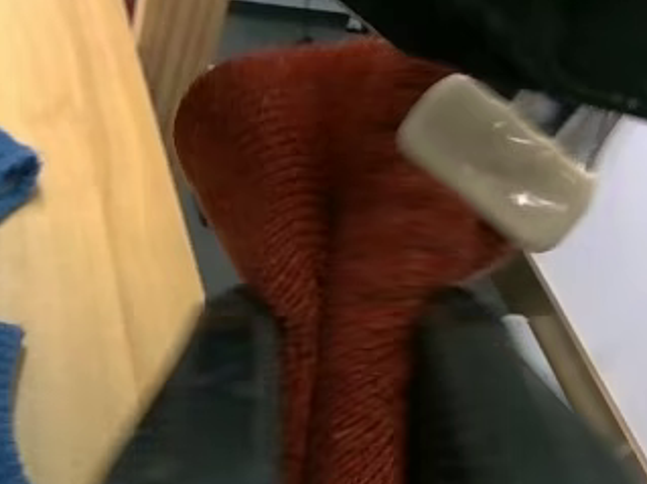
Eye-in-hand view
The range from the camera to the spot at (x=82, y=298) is 302 millimeters.
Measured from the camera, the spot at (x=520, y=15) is 73 millimeters away.
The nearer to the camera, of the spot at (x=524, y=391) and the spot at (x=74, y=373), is the spot at (x=524, y=391).
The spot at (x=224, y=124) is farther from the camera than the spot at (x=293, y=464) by 20 millimeters.
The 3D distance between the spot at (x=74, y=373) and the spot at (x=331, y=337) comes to 220 millimeters.
